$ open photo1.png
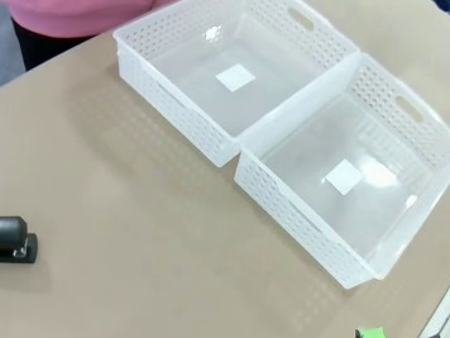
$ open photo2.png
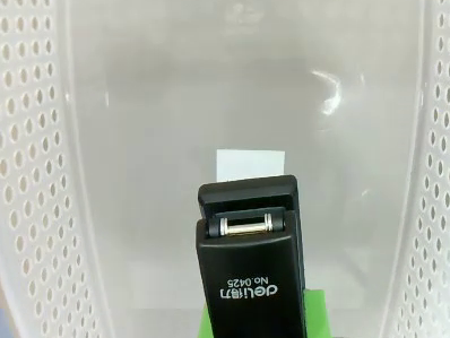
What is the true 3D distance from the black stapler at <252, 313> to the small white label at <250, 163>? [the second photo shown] 0.113 meters
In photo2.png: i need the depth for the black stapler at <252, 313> 0.109 meters
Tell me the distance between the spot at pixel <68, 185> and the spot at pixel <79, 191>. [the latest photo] 0.011 meters
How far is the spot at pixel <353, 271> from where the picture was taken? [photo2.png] 0.230 meters
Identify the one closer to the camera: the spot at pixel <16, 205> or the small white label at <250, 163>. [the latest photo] the spot at pixel <16, 205>
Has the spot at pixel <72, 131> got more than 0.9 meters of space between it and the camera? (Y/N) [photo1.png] N
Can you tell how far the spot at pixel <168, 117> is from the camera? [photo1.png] 0.579 meters
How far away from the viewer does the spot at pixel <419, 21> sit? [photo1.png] 0.902 meters
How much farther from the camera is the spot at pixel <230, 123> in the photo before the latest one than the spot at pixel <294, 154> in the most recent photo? 0.397 meters
